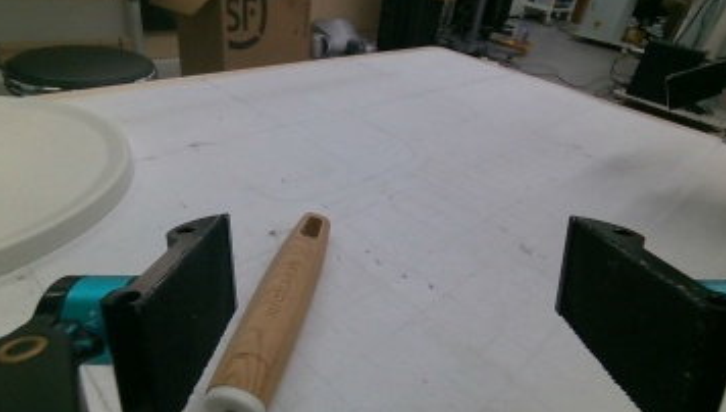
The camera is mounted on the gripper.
How far off is the spot at pixel (253, 237) from whoever took this picture?
=> about 9in
Which of the two, the spot at pixel (192, 202) or the spot at pixel (251, 41), is further from the camera?
=> the spot at pixel (251, 41)
the depth at the spot at pixel (304, 49)?
=> about 81in
How far into the scene is the spot at pixel (547, 11), counting from the camera?
=> about 201in
